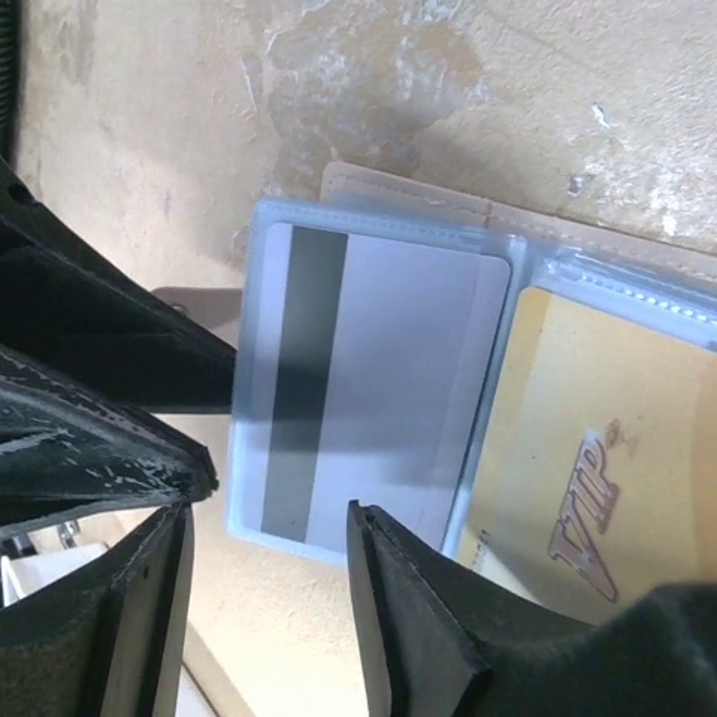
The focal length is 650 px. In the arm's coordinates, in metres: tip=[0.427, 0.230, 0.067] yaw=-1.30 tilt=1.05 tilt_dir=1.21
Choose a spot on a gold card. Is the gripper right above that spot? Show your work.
Gold card: at (647, 441)
Where the gripper would land: (349, 458)
Offset right in the image ≈ 0.065 m
Offset up in the image ≈ 0.024 m
Image right, in the arm's axes = (cos(yaw), sin(yaw)) = (cos(-1.30), sin(-1.30)) = (0.267, -0.964)
Image up, in the arm's axes = (-sin(yaw), cos(yaw)) = (0.964, 0.267)
Move = offset right × image right + offset up × image up = 0.065 × (0.267, -0.964) + 0.024 × (0.964, 0.267) = (0.040, -0.056) m
Goal = tip + move = (0.427, 0.230) + (0.040, -0.056) = (0.467, 0.174) m
Length of the move = √(0.040² + (-0.056)²) = 0.069 m
Lined up (within 0.02 m)? 0.069 ≥ 0.02, so no
